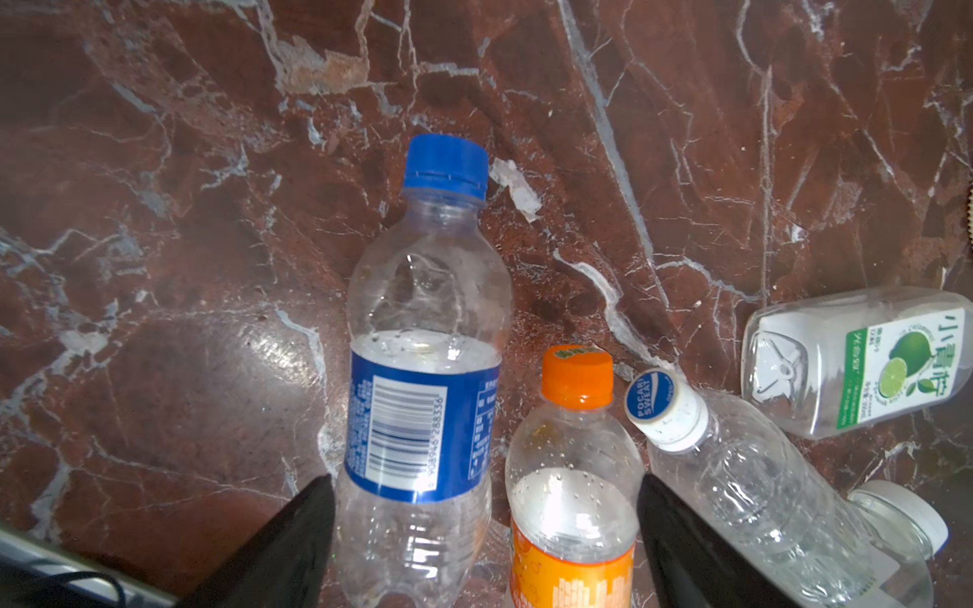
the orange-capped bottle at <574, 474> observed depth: 5.4 inches
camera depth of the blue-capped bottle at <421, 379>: 4.2 inches
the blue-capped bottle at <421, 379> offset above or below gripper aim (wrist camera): up 0.8 inches
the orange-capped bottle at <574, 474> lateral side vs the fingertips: right
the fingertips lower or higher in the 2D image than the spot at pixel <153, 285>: lower
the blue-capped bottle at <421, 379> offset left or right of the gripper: left 0.7 inches
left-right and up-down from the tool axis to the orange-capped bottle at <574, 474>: right 1.5 inches and down 1.2 inches
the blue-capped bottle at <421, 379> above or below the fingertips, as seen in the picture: above
